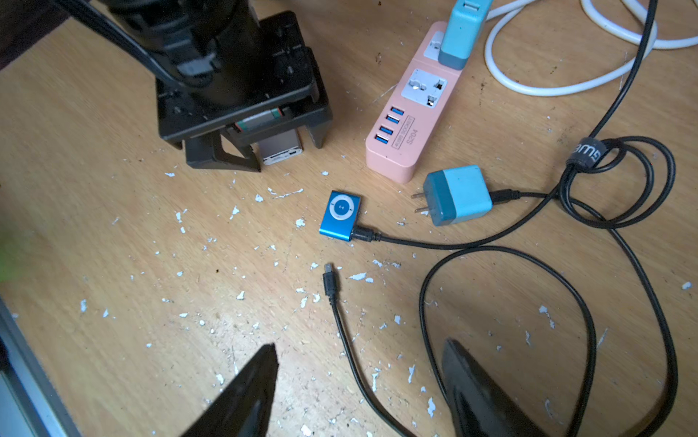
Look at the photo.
Tool tip moves 10 cm along its heading. Still short of the pink power strip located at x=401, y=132 afterwards?

Yes

Tool tip moves 44 cm along its heading. Still short of the plug located at x=461, y=41 afterwards?

No

Please give the horizontal and the vertical move that line up the jaws with the pink power strip. Tell me briefly.

4.1 cm right and 5.3 cm up, roughly.

